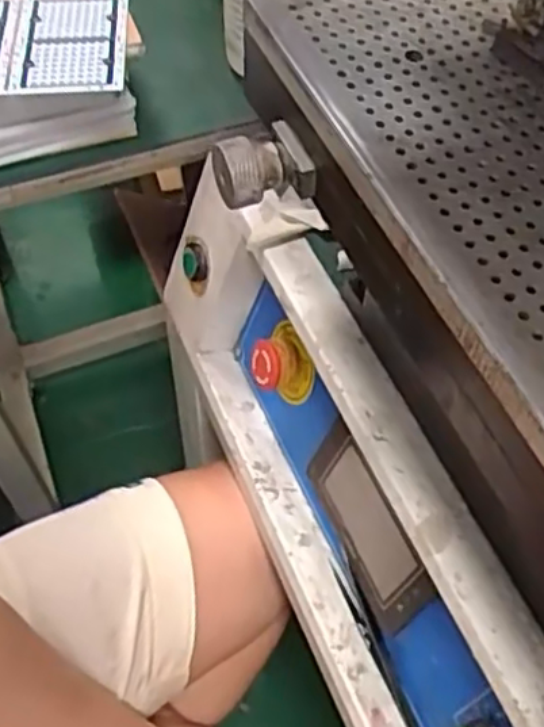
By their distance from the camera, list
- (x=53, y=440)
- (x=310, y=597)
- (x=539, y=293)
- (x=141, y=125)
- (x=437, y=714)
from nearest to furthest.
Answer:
(x=539, y=293) < (x=437, y=714) < (x=310, y=597) < (x=141, y=125) < (x=53, y=440)

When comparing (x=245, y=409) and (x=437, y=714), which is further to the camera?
(x=245, y=409)

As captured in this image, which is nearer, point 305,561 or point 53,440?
point 305,561

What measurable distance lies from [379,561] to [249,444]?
0.491 ft

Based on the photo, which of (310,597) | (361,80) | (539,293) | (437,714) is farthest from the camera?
(310,597)

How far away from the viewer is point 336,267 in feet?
1.873

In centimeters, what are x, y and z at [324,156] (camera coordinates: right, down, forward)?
(2.5, -10.1, 39.6)

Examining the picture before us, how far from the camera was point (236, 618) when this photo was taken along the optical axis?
675mm

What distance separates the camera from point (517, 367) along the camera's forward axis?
0.976ft

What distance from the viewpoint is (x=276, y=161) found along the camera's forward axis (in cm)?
41.8

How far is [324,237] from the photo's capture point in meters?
0.588

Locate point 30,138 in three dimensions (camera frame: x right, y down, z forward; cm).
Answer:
(-19.2, -17.9, 65.1)

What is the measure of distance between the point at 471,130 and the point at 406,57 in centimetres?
6.1

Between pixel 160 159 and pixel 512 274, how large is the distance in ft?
1.353

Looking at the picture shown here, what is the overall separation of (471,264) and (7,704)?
1.243ft

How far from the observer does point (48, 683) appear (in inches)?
20.64

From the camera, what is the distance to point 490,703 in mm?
485

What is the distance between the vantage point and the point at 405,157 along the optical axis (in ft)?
1.190

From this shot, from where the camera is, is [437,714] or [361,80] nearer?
[361,80]

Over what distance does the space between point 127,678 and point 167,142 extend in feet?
1.345

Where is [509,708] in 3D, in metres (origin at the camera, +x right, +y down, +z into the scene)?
(0.120, 0.175, 0.415)

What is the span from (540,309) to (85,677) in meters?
0.414

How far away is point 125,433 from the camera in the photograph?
136.9 cm
